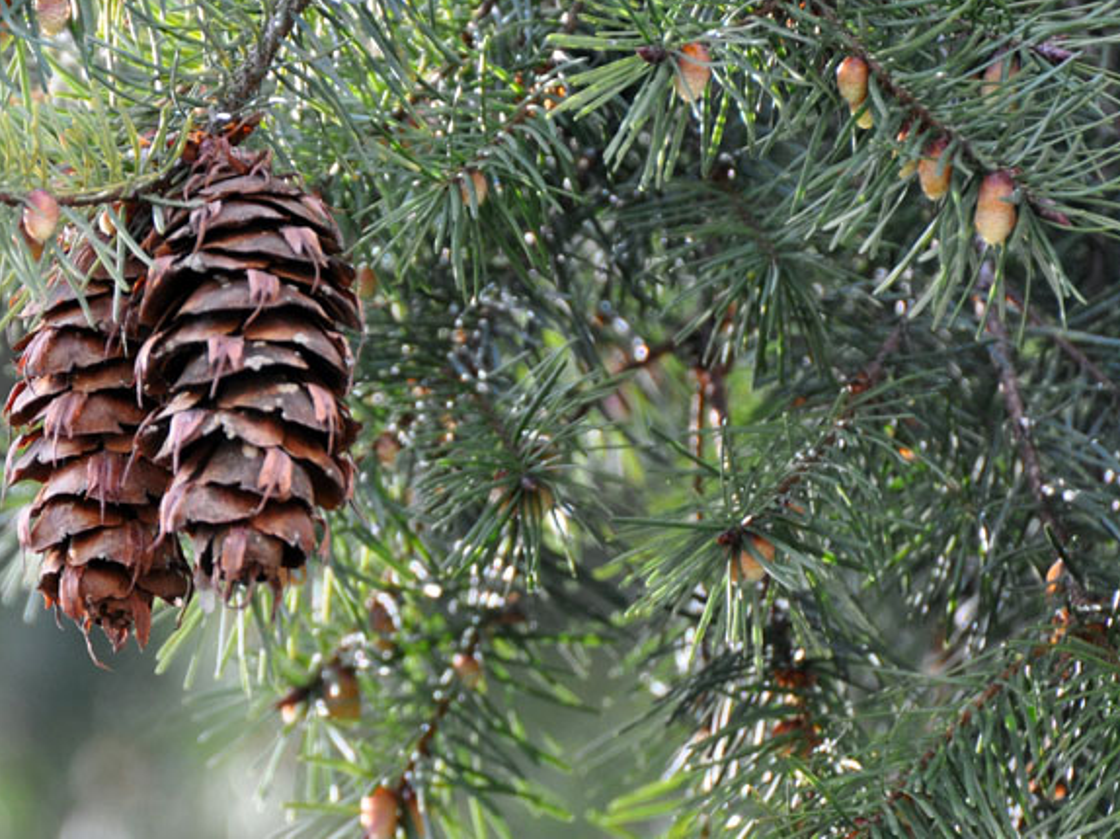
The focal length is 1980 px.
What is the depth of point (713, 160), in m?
0.403
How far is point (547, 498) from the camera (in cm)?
38.8
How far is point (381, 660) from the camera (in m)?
0.451
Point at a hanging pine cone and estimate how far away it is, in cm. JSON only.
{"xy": [250, 371], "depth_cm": 32.4}
